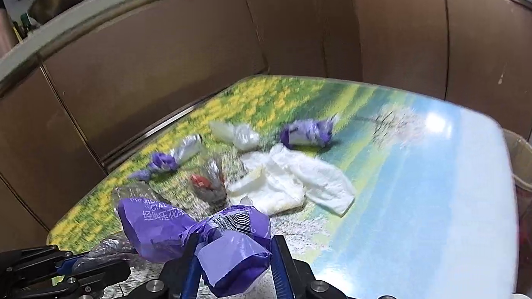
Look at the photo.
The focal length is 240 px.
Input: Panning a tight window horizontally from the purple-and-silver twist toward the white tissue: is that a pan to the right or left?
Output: right
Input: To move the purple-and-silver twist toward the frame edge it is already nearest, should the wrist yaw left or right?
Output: right
